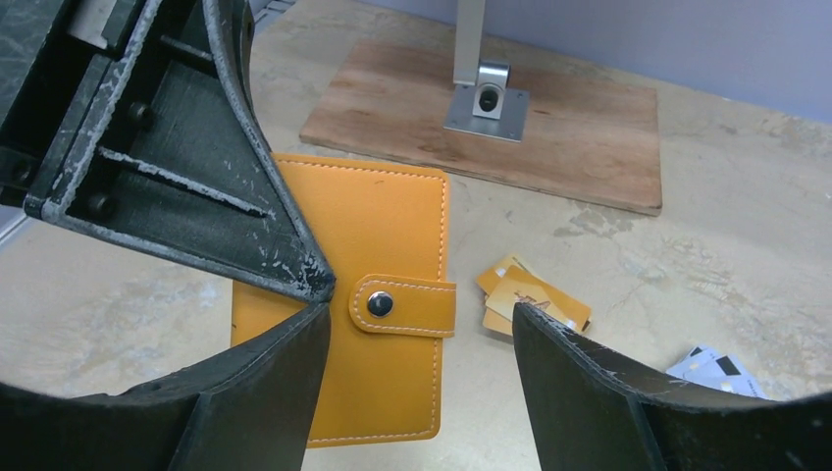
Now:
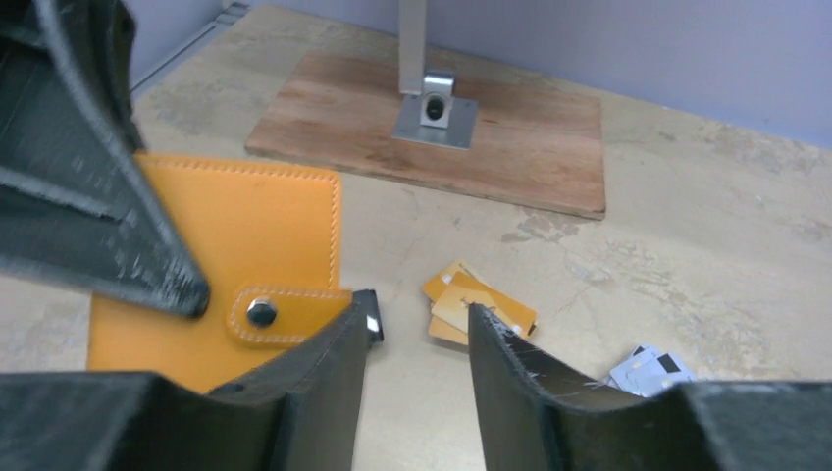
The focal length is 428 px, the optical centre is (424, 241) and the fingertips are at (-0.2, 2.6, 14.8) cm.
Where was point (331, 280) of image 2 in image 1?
[439, 273]
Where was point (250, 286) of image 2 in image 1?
[371, 277]
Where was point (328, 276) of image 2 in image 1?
[437, 269]
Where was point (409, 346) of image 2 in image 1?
[463, 337]
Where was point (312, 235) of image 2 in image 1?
[424, 231]
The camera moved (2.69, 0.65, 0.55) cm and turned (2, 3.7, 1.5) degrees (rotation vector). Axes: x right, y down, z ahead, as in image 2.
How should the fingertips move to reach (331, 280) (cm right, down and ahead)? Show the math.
Same point in image 1: (439, 273)
Lens distortion: small
With the camera's turn undone = (439, 273) rotated by (-2, -3.7, -1.5) degrees = (412, 288)
Parallax in x = 412 - 331 = 81 px
Pixels from centre = 412 - 424 = -12 px
Depth = (focal length × move right - pixels from centre × move ahead) / parallax = (428 × 2.69 - (-12) × 0.55) / 81 = (1151.32 - (-6.6)) / 81 = 1157.92 / 81 = 14.3 cm
Right of the camera = (x - centre x) × depth / focal length = (331 - 424) × 14.3 / 428 = -3.1 cm
Down from the camera = (y - centre y) × depth / focal length = (280 - 241) × 14.3 / 428 = 1.3 cm
Offset = (right, down, depth) - fingertips = (-3.1, 1.3, 14.3) - (-0.2, 2.6, 14.8) = (-2.9, -1.3, -0.5) cm
Between the fingers? maybe
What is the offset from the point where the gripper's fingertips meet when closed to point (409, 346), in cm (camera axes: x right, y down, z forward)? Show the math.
Same point in image 1: (463, 337)
Lens distortion: small
With the camera's turn undone = (463, 337) rotated by (-2, -3.7, -1.5) degrees = (438, 352)
Parallax in x = 438 - 409 = 29 px
Pixels from centre = 438 - 424 = 14 px
Depth = (focal length × move right - pixels from centre × move ahead) / parallax = (428 × 2.69 - 14 × 0.55) / 29 = (1151.32 - 7.7) / 29 = 1143.62 / 29 = 39.4 cm
Right of the camera = (x - centre x) × depth / focal length = (409 - 424) × 39.4 / 428 = -1.4 cm
Down from the camera = (y - centre y) × depth / focal length = (346 - 241) × 39.4 / 428 = 9.7 cm
Offset = (right, down, depth) - fingertips = (-1.4, 9.7, 39.4) - (-0.2, 2.6, 14.8) = (-1.2, 7.1, 24.6) cm
Between the fingers? no
